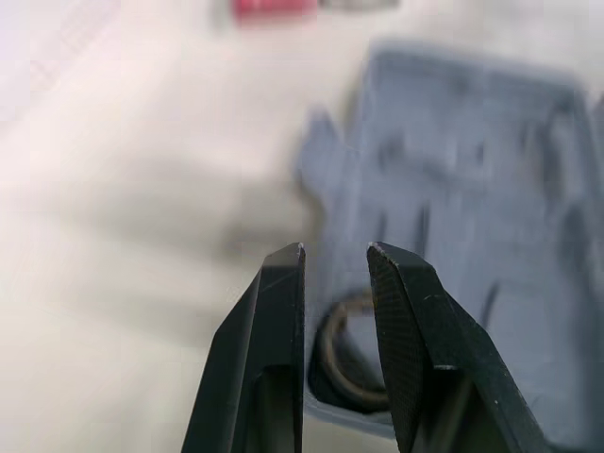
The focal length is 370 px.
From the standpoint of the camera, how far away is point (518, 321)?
0.481ft

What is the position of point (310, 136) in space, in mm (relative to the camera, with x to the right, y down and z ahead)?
(3, -38, 161)

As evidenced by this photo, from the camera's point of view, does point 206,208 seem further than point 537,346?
Yes

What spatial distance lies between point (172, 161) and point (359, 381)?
0.134 metres

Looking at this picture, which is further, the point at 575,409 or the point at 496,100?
the point at 496,100

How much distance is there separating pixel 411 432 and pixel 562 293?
0.124 m

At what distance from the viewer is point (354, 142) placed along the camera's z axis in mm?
178

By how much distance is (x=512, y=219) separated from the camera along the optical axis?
0.168m

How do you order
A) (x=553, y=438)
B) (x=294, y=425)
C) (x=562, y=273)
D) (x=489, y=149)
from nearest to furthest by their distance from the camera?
(x=294, y=425) < (x=553, y=438) < (x=562, y=273) < (x=489, y=149)

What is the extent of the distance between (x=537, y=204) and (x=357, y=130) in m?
0.091

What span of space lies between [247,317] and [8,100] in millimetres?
222

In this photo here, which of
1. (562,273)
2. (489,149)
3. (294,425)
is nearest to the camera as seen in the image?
(294,425)

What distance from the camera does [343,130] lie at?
0.636ft

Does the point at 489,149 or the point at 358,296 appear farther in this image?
the point at 489,149

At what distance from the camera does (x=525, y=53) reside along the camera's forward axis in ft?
0.780

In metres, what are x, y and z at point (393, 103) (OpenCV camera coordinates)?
(0.047, -0.064, 0.196)

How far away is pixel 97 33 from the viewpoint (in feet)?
0.768

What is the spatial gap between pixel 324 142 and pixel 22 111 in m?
0.169

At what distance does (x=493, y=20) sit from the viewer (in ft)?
0.837

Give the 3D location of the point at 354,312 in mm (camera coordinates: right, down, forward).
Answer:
(19, 34, 142)

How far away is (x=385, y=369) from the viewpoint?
84 millimetres

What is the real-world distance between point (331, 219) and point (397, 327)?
0.286 ft

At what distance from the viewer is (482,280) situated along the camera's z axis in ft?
0.505
